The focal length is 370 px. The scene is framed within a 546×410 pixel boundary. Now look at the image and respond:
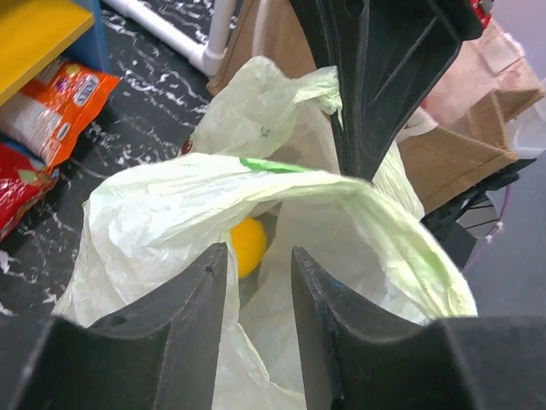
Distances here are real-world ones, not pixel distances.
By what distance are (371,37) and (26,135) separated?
1.330 feet

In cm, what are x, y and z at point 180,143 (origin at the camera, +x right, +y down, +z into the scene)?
(-12.9, -8.6, 51.2)

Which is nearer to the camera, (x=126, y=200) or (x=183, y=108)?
(x=126, y=200)

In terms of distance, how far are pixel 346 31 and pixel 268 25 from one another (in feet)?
0.780

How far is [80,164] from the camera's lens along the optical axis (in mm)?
460

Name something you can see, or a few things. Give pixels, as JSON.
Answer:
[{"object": "yellow food", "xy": [249, 243]}]

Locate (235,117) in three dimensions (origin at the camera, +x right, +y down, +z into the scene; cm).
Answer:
(-2.1, -5.0, 21.0)

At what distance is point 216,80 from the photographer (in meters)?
0.552

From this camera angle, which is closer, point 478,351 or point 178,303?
point 478,351

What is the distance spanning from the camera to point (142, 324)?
0.230ft

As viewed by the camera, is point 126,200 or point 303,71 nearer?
point 126,200

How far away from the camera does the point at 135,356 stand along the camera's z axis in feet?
0.144

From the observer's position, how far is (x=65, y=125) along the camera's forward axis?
0.426m

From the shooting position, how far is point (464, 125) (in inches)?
14.04

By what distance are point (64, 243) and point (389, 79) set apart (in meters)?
0.398

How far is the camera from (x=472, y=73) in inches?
17.17

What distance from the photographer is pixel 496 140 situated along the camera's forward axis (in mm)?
318

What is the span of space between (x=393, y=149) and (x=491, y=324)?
0.190 metres
